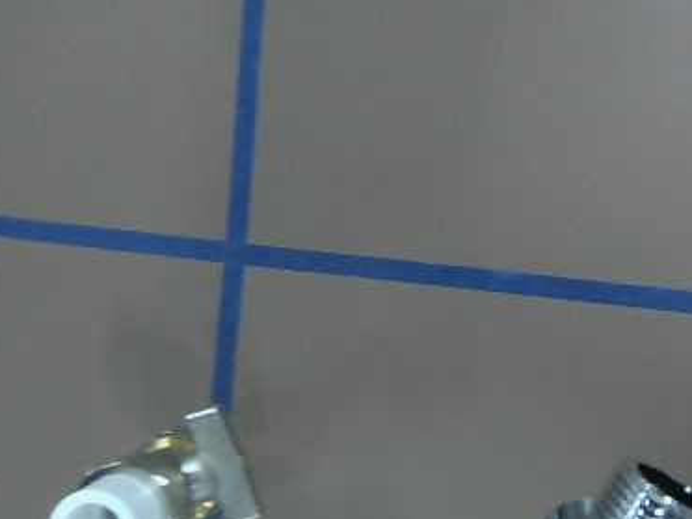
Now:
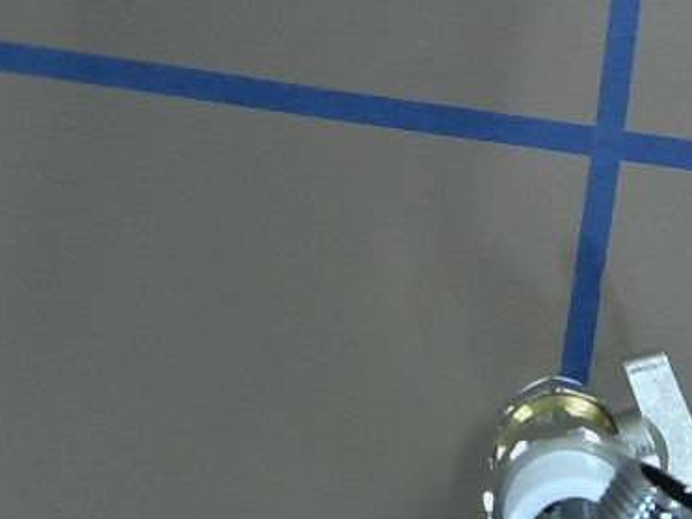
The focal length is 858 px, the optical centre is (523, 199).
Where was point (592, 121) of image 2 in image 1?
[223, 237]
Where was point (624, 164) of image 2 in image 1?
[247, 267]
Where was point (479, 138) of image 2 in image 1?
[145, 251]
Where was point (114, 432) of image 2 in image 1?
out of view
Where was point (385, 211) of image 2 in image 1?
[82, 305]
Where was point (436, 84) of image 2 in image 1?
[115, 213]
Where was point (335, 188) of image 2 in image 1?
[48, 290]
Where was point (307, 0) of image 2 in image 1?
[26, 157]
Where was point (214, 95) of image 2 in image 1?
out of view
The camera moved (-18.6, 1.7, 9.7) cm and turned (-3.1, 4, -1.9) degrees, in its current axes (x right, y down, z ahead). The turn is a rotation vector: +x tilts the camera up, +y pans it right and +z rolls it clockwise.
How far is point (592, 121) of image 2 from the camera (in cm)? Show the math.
Same point in image 1: (223, 237)
Lens distortion: small
Without the rotation = (223, 237) rotated by (3.1, -4, 1.9) degrees = (154, 180)
Shift in x = 154 - 592 = -438 px
Pixels from centre = 154 - 523 = -369 px
Depth = (focal length * move right - pixels from centre * move ahead) / shift = (858 * (-18.6) - (-369) * 9.7) / (-438) = (-15958.8 - (-3579.3)) / (-438) = -12379.5 / (-438) = 28.3 cm
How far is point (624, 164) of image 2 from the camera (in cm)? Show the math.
Same point in image 1: (247, 267)
Lens distortion: small
Without the rotation = (247, 267) rotated by (3.1, -4, 1.9) degrees = (179, 211)
Shift in x = 179 - 624 = -445 px
Pixels from centre = 179 - 523 = -344 px
Depth = (focal length * move right - pixels from centre * move ahead) / shift = (858 * (-18.6) - (-344) * 9.7) / (-445) = (-15958.8 - (-3336.8)) / (-445) = -12622 / (-445) = 28.4 cm
